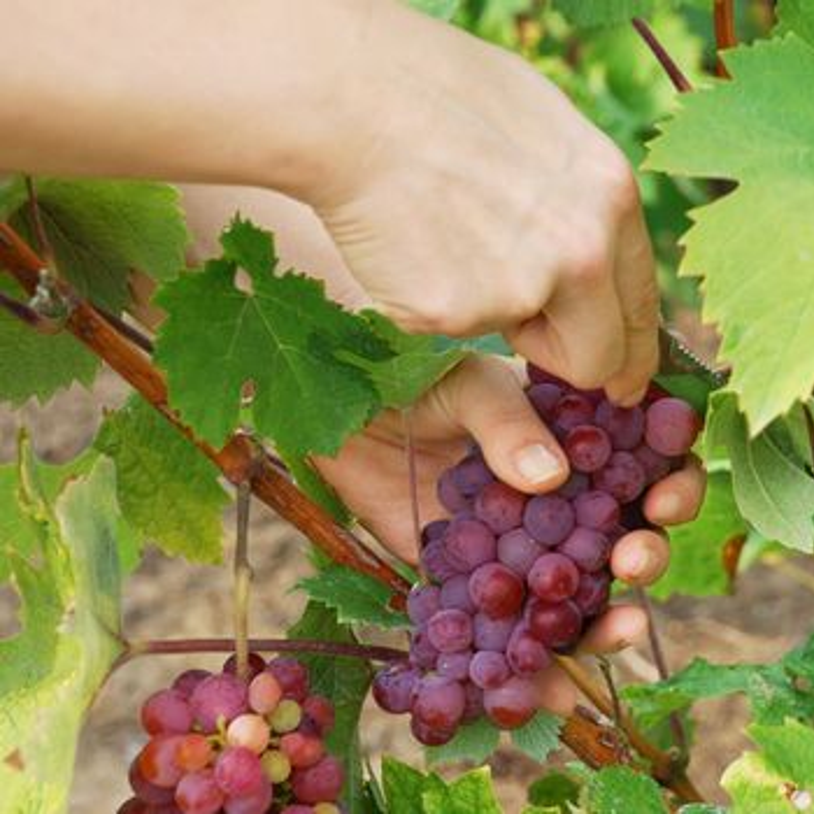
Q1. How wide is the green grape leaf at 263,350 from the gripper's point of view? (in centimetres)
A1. approx. 8 cm

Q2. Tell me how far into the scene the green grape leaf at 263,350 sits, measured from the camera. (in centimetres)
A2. approx. 101 cm

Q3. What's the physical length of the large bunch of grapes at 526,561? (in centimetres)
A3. approx. 13 cm

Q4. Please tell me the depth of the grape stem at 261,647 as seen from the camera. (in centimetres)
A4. approx. 99 cm

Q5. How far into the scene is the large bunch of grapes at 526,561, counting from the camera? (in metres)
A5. approx. 0.99 m

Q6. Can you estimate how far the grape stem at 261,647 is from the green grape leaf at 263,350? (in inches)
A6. approx. 4 in

